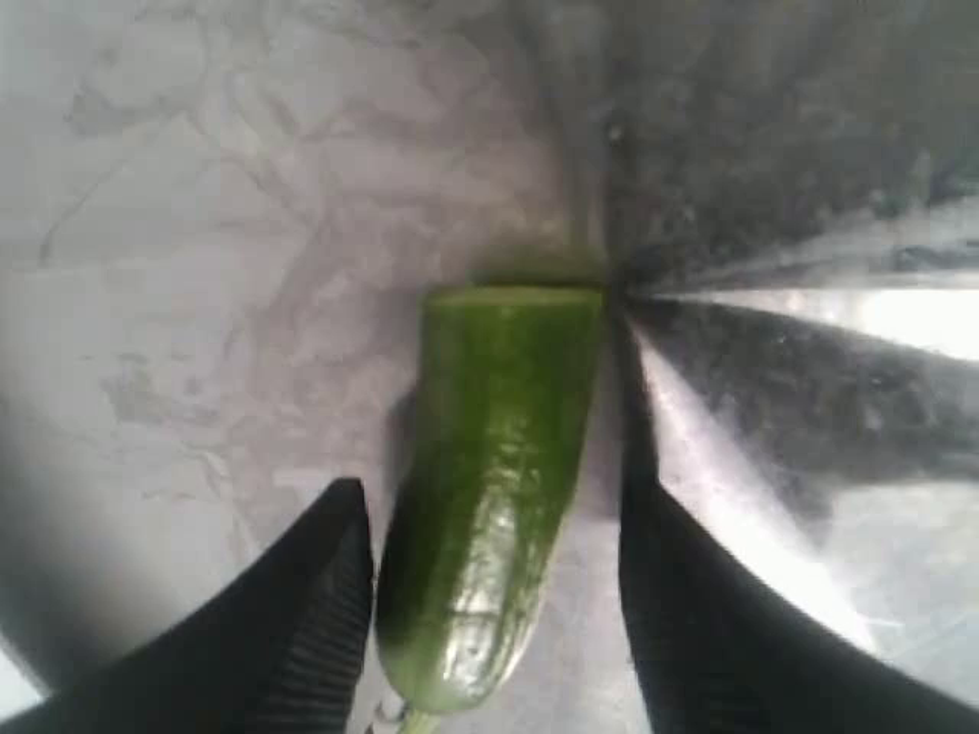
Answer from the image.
Measure how far the green vegetable near (490, 461) is from the gripper's fingertips. [cm]

around 2.6 cm

